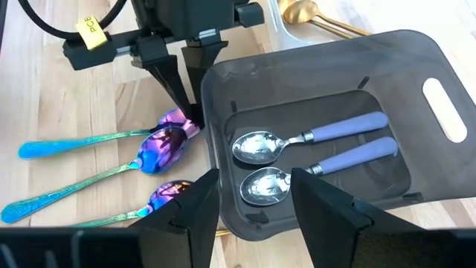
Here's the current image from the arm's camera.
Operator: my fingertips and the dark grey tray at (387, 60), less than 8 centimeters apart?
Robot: no
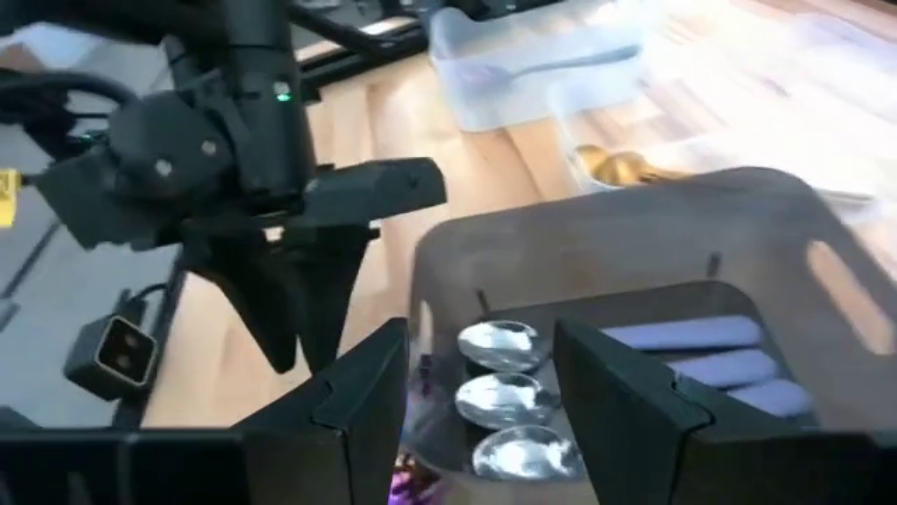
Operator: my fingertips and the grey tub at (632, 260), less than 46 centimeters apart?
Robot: yes
